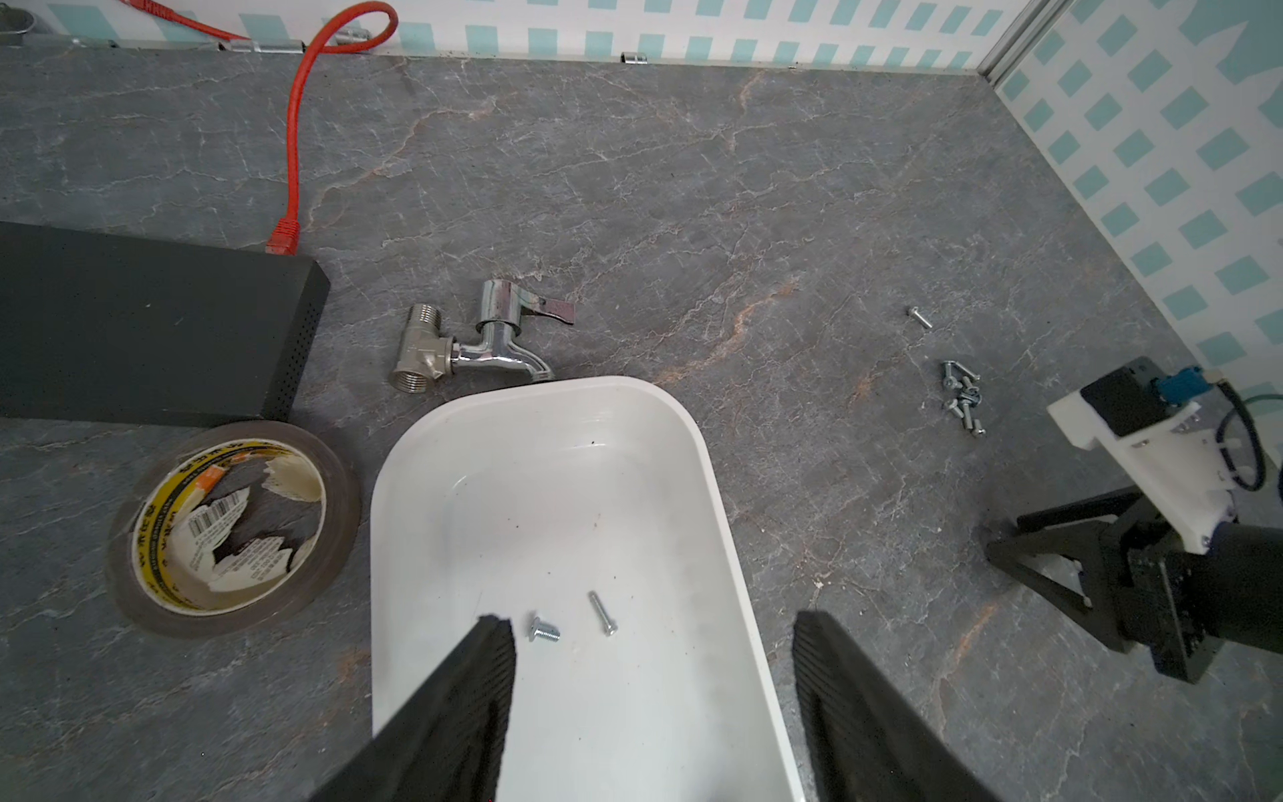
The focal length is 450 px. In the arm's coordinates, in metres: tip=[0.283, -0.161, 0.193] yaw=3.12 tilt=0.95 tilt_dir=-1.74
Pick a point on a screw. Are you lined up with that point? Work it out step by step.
Screw: pixel (608, 625)
Spot straight below the gripper: (582, 635)
Offset right in the picture ≈ 0.014 m
Offset up in the picture ≈ 0.004 m
Picture right, in the arm's axes = (cos(yaw), sin(yaw)) = (cos(3.12), sin(3.12)) = (-1.000, 0.022)
Picture up, in the arm's axes = (-sin(yaw), cos(yaw)) = (-0.022, -1.000)
Move = offset right × picture right + offset up × picture up = 0.014 × (-1.000, 0.022) + 0.004 × (-0.022, -1.000) = (-0.014, -0.004) m
Target = tip + move = (0.283, -0.161) + (-0.014, -0.004) = (0.269, -0.165) m
Length of the move = √((-0.014)² + (-0.004)²) = 0.015 m
Lined up (within 0.02 m)? 0.015 < 0.02, so yes
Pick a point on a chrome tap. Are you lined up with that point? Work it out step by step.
Chrome tap: pixel (430, 357)
Spot straight below the gripper: (582, 635)
Offset right in the picture ≈ -0.105 m
Offset up in the picture ≈ 0.142 m
Picture right, in the arm's axes = (cos(yaw), sin(yaw)) = (cos(3.12), sin(3.12)) = (-1.000, 0.022)
Picture up, in the arm's axes = (-sin(yaw), cos(yaw)) = (-0.022, -1.000)
Move = offset right × picture right + offset up × picture up = -0.105 × (-1.000, 0.022) + 0.142 × (-0.022, -1.000) = (0.102, -0.144) m
Target = tip + move = (0.283, -0.161) + (0.102, -0.144) = (0.385, -0.305) m
Length of the move = √(0.102² + (-0.144)²) = 0.176 m
Lined up (within 0.02 m)? 0.176 ≥ 0.02, so no
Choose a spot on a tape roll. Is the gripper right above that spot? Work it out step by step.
Tape roll: pixel (234, 527)
Spot straight below the gripper: (582, 635)
Offset right in the picture ≈ -0.188 m
Offset up in the picture ≈ 0.048 m
Picture right, in the arm's axes = (cos(yaw), sin(yaw)) = (cos(3.12), sin(3.12)) = (-1.000, 0.022)
Picture up, in the arm's axes = (-sin(yaw), cos(yaw)) = (-0.022, -1.000)
Move = offset right × picture right + offset up × picture up = -0.188 × (-1.000, 0.022) + 0.048 × (-0.022, -1.000) = (0.187, -0.052) m
Target = tip + move = (0.283, -0.161) + (0.187, -0.052) = (0.470, -0.213) m
Length of the move = √(0.187² + (-0.052)²) = 0.194 m
Lined up (within 0.02 m)? 0.194 ≥ 0.02, so no
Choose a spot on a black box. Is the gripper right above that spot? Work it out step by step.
Black box: pixel (144, 329)
Spot straight below the gripper: (582, 635)
Offset right in the picture ≈ -0.250 m
Offset up in the picture ≈ 0.139 m
Picture right, in the arm's axes = (cos(yaw), sin(yaw)) = (cos(3.12), sin(3.12)) = (-1.000, 0.022)
Picture up, in the arm's axes = (-sin(yaw), cos(yaw)) = (-0.022, -1.000)
Move = offset right × picture right + offset up × picture up = -0.250 × (-1.000, 0.022) + 0.139 × (-0.022, -1.000) = (0.247, -0.145) m
Target = tip + move = (0.283, -0.161) + (0.247, -0.145) = (0.530, -0.306) m
Length of the move = √(0.247² + (-0.145)²) = 0.286 m
Lined up (within 0.02 m)? 0.286 ≥ 0.02, so no
